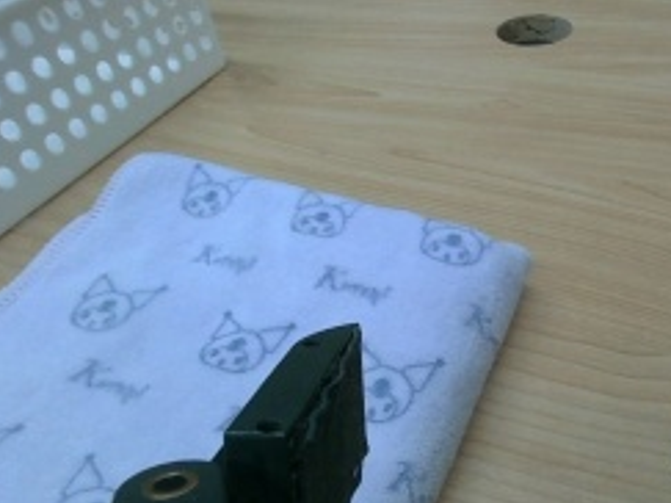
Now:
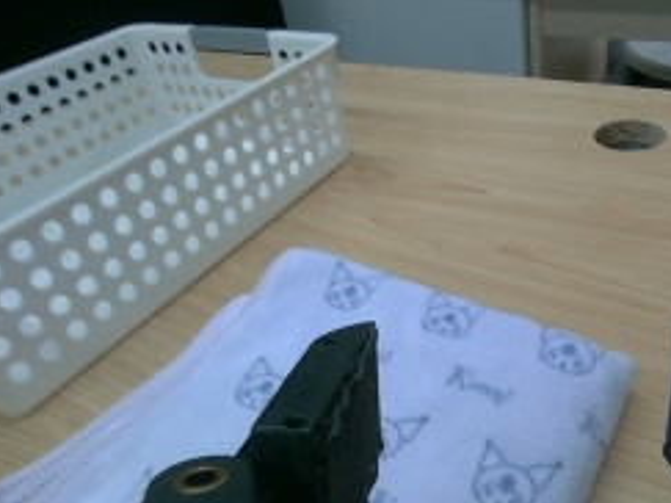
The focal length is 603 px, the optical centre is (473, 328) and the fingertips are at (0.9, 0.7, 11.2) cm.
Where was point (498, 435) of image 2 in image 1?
[372, 336]
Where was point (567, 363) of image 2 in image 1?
[451, 255]
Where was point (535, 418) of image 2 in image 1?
[415, 314]
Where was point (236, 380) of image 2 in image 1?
[71, 301]
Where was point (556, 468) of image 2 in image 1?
[437, 366]
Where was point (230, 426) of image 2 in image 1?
[62, 352]
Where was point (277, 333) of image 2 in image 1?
[124, 247]
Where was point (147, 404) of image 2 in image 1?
out of view
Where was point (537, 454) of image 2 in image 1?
[415, 353]
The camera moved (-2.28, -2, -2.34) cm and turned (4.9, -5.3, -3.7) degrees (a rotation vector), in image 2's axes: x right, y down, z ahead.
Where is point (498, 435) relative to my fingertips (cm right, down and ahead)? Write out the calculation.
Match in image 1: (372, 336)
Lens distortion: small
With the camera's turn undone = (372, 336) rotated by (-4.9, 5.3, 3.7) degrees = (426, 383)
Shift in x = 426 − 498 = -72 px
Pixels from centre = 426 − 473 = -47 px
Depth = (focal length × move right − pixels from centre × move ahead) / shift = (603 × (-2.28) − (-47) × (-2.34)) / (-72) = (-1374.84 − 109.98) / (-72) = -1484.82 / (-72) = 20.6 cm
Right of the camera = (x − centre x) × depth / focal length = (498 − 473) × 20.6 / 603 = 0.9 cm
Down from the camera = (y − centre y) × depth / focal length = (435 − 328) × 20.6 / 603 = 3.7 cm
Offset = (right, down, depth) − fingertips = (0.9, 3.7, 20.6) − (0.9, 0.7, 11.2) = (0.0, 3.0, 9.4) cm
Is that point where the fingertips would close? no
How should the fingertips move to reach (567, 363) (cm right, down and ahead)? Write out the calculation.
Match in image 1: (451, 255)
Lens distortion: small
With the camera's turn undone = (451, 255) rotated by (-4.9, 5.3, 3.7) degrees = (510, 307)
Shift in x = 510 − 567 = -57 px
Pixels from centre = 510 − 473 = 37 px
Depth = (focal length × move right − pixels from centre × move ahead) / shift = (603 × (-2.28) − 37 × (-2.34)) / (-57) = (-1374.84 − (-86.58)) / (-57) = -1288.26 / (-57) = 22.6 cm
Right of the camera = (x − centre x) × depth / focal length = (567 − 473) × 22.6 / 603 = 3.5 cm
Down from the camera = (y − centre y) × depth / focal length = (363 − 328) × 22.6 / 603 = 1.3 cm
Offset = (right, down, depth) − fingertips = (3.5, 1.3, 22.6) − (0.9, 0.7, 11.2) = (2.6, 0.6, 11.4) cm
Is that point where the fingertips would close? no
